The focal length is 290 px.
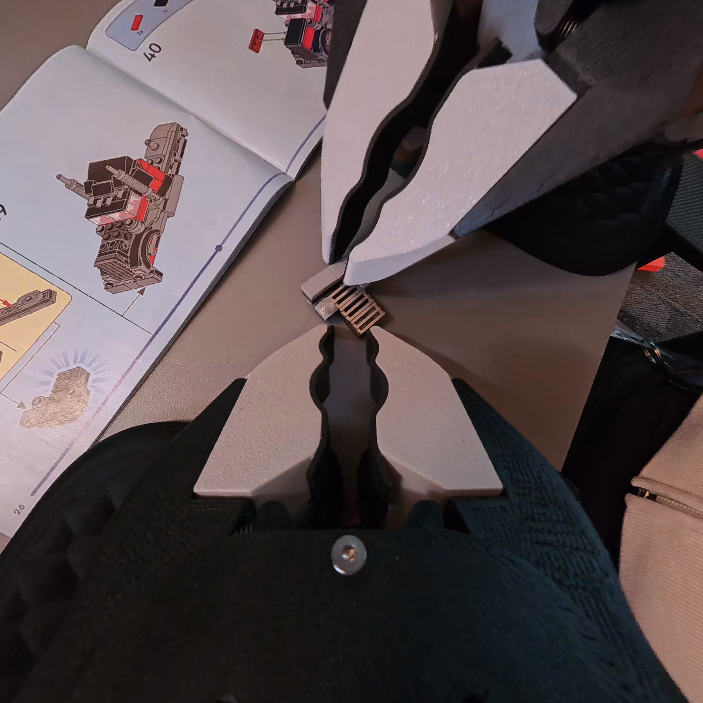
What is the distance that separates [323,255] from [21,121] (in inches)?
6.26

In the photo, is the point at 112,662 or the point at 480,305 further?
the point at 480,305

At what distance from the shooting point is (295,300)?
0.15 meters

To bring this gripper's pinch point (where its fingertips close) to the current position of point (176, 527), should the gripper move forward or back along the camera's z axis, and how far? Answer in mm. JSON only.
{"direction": "back", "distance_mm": 87}

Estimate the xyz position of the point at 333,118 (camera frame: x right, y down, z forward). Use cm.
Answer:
(-0.6, -8.1, 10.2)

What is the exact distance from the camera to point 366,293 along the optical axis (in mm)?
151

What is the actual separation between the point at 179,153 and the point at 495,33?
14.4cm

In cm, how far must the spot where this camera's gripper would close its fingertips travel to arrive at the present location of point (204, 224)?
8.9

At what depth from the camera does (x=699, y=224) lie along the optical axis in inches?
11.28

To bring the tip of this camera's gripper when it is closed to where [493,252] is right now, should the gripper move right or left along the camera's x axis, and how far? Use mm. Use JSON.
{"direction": "right", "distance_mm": 80}

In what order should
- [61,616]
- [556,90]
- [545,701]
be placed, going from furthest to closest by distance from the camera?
1. [61,616]
2. [556,90]
3. [545,701]

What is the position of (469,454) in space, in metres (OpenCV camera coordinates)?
(0.028, 0.025, 0.070)

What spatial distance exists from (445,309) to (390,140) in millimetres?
82

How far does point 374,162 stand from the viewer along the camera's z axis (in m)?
0.10

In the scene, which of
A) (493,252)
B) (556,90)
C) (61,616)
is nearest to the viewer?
(556,90)

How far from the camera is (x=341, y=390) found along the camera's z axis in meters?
0.14

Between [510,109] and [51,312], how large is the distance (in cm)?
18.8

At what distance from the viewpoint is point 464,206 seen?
89 millimetres

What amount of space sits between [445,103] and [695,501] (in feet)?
0.74

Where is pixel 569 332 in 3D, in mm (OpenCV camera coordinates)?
(120, -11, 163)

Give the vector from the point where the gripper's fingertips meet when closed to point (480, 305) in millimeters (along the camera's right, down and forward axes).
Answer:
(70, -15, 15)

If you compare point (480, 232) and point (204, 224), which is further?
point (480, 232)

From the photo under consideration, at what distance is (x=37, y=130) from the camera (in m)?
0.14

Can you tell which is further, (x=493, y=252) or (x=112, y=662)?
(x=493, y=252)

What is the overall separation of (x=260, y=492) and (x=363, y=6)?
132 mm

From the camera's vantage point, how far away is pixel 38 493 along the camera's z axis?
0.12 metres

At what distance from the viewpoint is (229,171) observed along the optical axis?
0.491 feet
